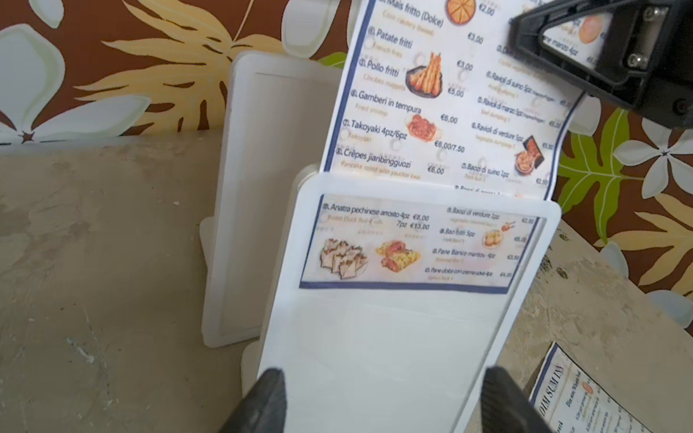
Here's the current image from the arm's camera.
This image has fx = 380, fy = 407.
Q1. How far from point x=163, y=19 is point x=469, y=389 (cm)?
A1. 44.8 cm

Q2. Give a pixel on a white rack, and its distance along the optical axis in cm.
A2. x=376, y=366, 24.0 cm

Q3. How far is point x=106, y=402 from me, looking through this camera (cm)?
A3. 28.8 cm

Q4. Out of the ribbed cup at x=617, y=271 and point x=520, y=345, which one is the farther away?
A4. ribbed cup not visible

